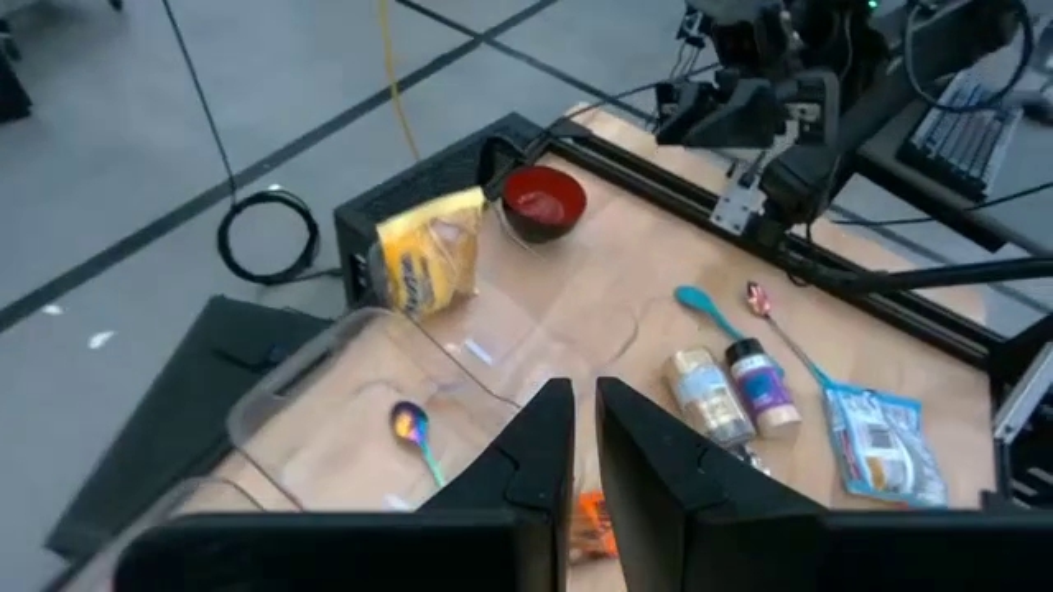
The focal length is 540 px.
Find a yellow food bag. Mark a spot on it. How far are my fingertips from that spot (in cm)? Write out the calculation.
Where the fingertips would meet: pixel (580, 394), depth: about 11.0 cm
Yellow food bag: pixel (425, 254), depth: about 54.7 cm
Forward = object depth - fingertip depth = 54.7 - 11.0 = 43.7 cm
Right of the fingertips: about -11.8 cm
Down from the fingertips: about -6.8 cm
Straight-line distance = sqrt(forward^2 + right^2 + down^2) = sqrt(43.7^2 + (-11.8)^2 + (-6.8)^2) = 45.8 cm
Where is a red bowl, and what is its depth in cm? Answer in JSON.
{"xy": [543, 203], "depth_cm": 73.3}
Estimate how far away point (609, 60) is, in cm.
286.4
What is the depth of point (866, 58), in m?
0.502
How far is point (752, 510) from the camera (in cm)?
5.7
